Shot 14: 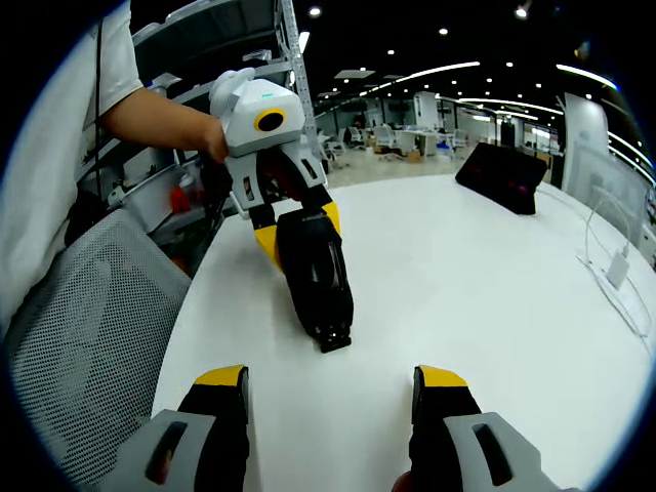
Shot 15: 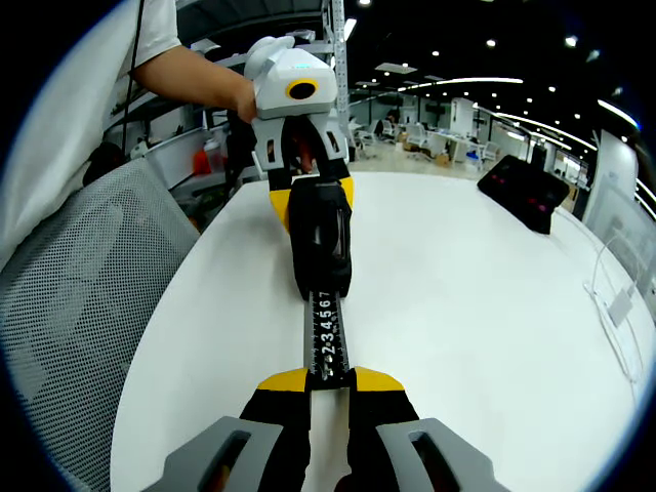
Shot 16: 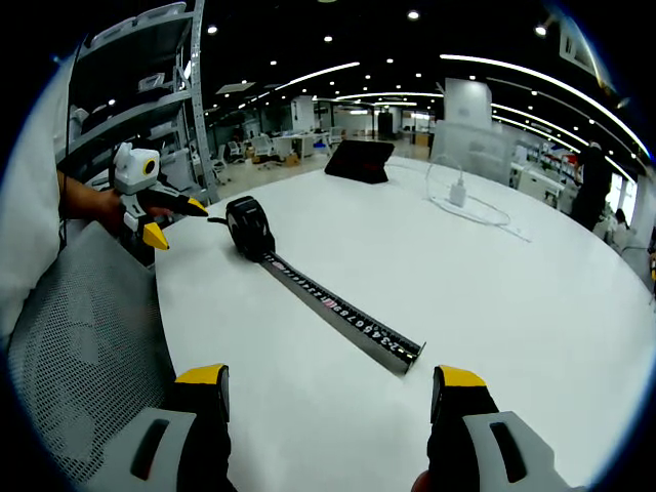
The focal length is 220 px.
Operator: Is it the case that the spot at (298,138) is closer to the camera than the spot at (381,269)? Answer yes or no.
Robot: no
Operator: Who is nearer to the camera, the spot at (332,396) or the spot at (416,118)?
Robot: spot at (332,396)
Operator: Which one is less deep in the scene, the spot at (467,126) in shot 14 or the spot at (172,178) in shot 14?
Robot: spot at (172,178) in shot 14
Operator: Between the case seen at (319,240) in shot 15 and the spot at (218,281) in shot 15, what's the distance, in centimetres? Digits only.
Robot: 12.0
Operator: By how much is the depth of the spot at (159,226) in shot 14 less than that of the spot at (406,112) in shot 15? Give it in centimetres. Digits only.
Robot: 352.6
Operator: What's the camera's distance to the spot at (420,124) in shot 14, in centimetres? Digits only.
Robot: 443.4
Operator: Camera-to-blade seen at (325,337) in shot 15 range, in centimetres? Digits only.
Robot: 13.2
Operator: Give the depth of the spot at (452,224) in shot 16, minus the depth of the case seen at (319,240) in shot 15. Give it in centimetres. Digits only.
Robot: 20.6
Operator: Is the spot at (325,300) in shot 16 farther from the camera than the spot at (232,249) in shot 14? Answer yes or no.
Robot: no
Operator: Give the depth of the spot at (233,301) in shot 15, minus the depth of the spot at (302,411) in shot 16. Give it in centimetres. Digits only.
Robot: 4.2
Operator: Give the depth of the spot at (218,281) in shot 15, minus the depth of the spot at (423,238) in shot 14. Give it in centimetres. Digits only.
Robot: -6.6
